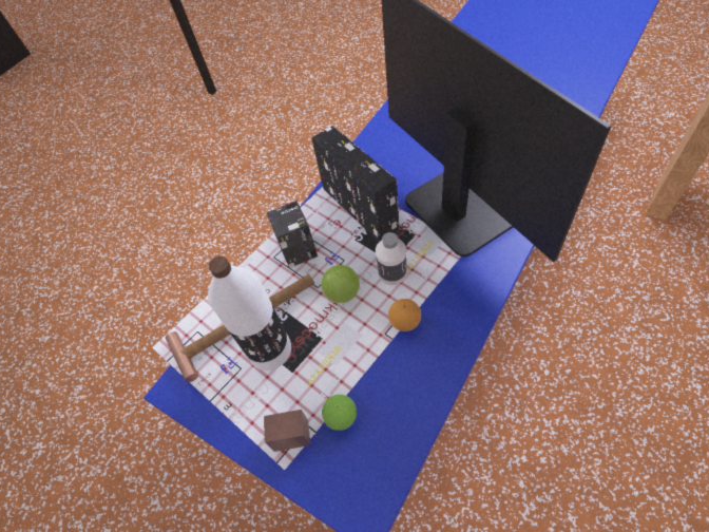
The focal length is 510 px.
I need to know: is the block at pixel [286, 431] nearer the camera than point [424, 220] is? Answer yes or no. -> Yes
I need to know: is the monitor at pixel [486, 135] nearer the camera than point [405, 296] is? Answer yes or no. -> Yes
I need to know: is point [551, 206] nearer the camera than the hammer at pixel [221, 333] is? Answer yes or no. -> Yes
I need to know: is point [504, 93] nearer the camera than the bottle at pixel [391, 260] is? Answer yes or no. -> Yes
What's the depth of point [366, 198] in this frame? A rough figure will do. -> 41 inches
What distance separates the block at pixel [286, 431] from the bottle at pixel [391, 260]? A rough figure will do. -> 15 inches
